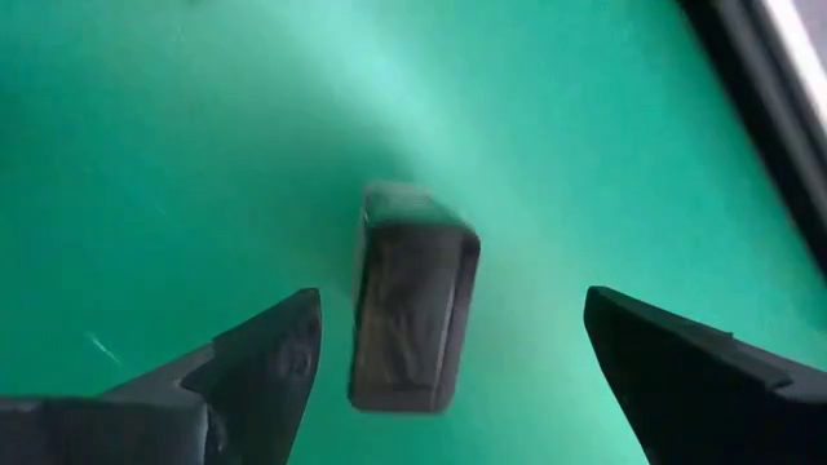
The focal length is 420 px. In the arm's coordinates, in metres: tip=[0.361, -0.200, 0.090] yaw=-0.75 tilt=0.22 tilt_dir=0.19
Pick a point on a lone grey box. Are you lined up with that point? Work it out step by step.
Lone grey box: pixel (411, 314)
Where the gripper would land: (454, 299)
Error right in the image: about -0.011 m
Error up in the image: about -0.004 m
Image right, in the arm's axes = (cos(yaw), sin(yaw)) = (cos(-0.75), sin(-0.75)) = (0.732, -0.682)
Image up, in the arm's axes = (-sin(yaw), cos(yaw)) = (0.682, 0.732)
Move = error right * image right + error up * image up = -0.011 * (0.732, -0.682) + (-0.004) * (0.682, 0.732) = (-0.011, 0.005) m
Target = tip + move = (0.361, -0.200) + (-0.011, 0.005) = (0.350, -0.195) m
Length of the move = sqrt((-0.011)^2 + 0.005^2) = 0.012 m
Lined up (within 0.02 m)? 0.012 < 0.02, so yes
